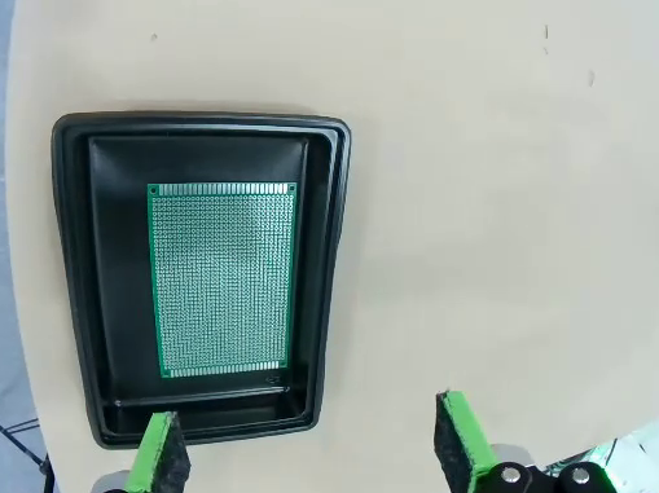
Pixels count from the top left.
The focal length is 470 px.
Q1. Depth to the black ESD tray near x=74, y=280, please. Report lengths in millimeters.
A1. roughly 203 millimeters

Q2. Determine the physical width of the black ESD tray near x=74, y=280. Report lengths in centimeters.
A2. roughly 13.4 centimeters

